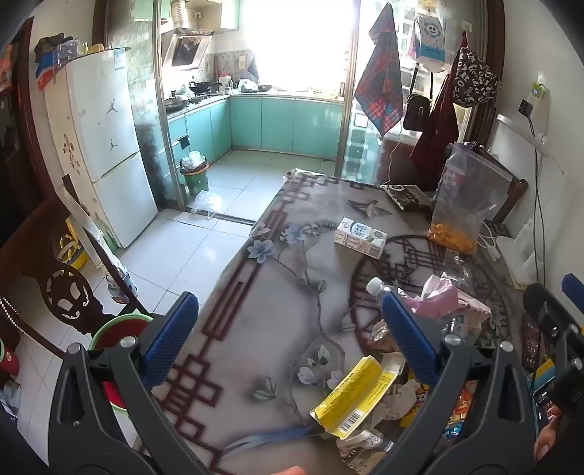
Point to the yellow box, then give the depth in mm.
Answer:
(358, 395), 225 mm

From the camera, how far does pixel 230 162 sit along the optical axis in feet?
8.286

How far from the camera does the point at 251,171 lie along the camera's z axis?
7.729ft

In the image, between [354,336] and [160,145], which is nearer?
[354,336]

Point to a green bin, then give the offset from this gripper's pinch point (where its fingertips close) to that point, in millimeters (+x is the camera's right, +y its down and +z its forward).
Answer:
(195, 175), offset (-839, -507, 1699)

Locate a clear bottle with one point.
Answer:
(380, 289)

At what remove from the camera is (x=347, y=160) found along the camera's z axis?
120.1 centimetres

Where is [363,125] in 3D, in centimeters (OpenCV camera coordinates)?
(38.4, -54.1, 104.7)

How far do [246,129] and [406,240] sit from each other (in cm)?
263.4

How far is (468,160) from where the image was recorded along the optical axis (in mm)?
423

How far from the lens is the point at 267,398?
0.830ft

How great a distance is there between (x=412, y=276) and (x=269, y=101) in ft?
8.393

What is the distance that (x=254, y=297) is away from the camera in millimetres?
387

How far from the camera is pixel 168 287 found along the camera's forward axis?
3.978 feet

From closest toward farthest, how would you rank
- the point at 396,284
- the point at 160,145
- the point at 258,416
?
the point at 258,416, the point at 396,284, the point at 160,145

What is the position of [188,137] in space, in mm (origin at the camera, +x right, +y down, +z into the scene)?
(-1003, -900, 1927)

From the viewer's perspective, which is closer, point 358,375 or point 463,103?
point 358,375

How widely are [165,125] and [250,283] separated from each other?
150.6 cm

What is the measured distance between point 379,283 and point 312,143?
2456 millimetres

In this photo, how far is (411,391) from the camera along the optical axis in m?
0.214
